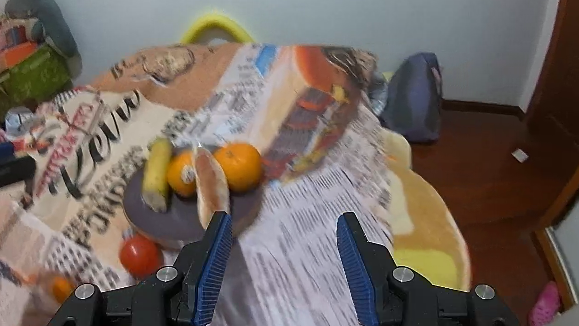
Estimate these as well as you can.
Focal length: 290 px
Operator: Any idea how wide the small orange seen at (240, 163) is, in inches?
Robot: 2.1 inches wide.
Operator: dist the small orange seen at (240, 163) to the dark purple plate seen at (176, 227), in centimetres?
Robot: They're about 11.5 centimetres apart.
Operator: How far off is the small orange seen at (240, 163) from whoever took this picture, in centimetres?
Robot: It's roughly 35.7 centimetres from the lens.
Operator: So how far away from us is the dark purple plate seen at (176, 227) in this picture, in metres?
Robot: It's about 0.326 metres away.
